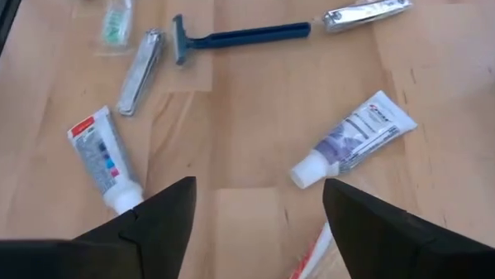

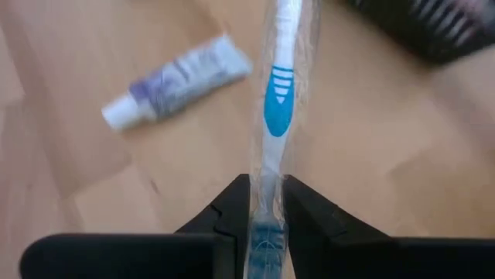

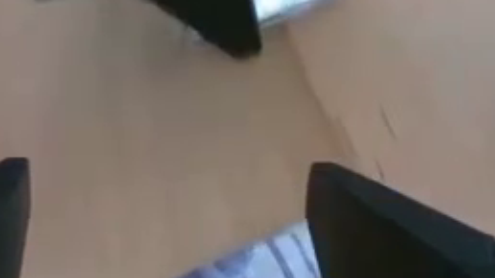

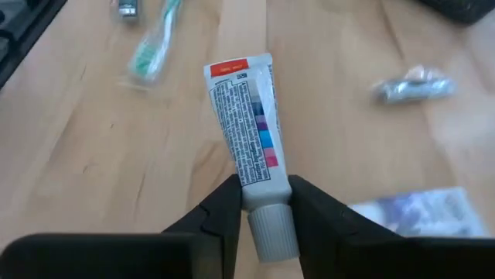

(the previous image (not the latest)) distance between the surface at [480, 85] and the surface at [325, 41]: 60 millimeters.
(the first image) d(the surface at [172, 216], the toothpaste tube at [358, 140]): 139 millimeters.
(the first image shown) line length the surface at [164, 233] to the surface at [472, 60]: 263 millimeters.
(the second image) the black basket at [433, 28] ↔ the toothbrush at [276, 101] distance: 129 millimeters.
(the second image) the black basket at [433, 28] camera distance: 159 millimeters.
